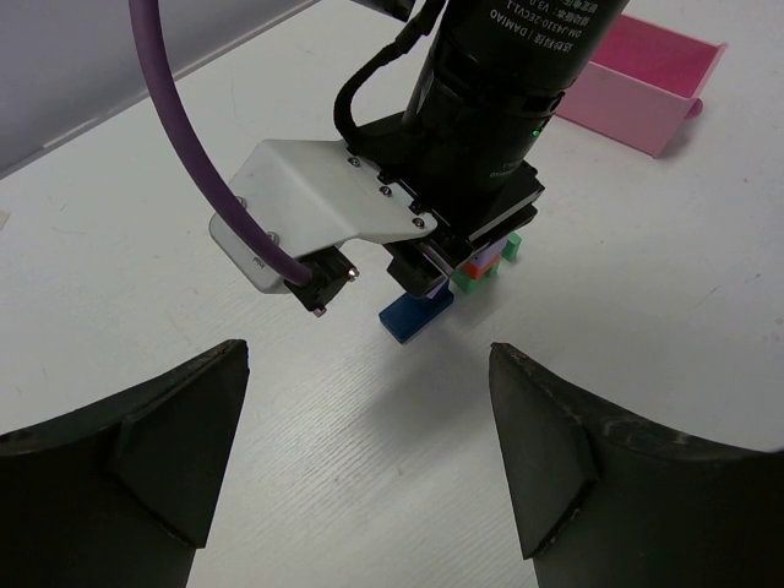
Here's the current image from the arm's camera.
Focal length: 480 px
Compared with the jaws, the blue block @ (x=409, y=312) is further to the right in the image.
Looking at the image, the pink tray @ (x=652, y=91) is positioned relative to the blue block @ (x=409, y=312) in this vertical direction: up.
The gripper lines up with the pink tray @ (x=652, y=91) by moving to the right.
